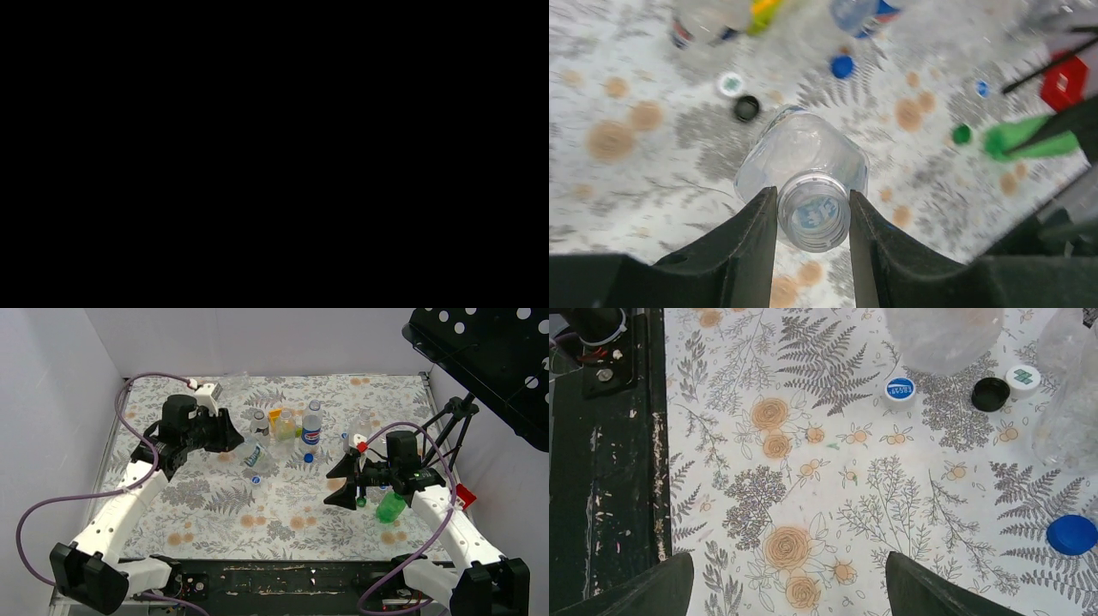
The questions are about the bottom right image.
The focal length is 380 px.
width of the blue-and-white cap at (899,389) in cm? ~2.7 cm
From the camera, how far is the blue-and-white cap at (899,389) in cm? ~35.1 cm
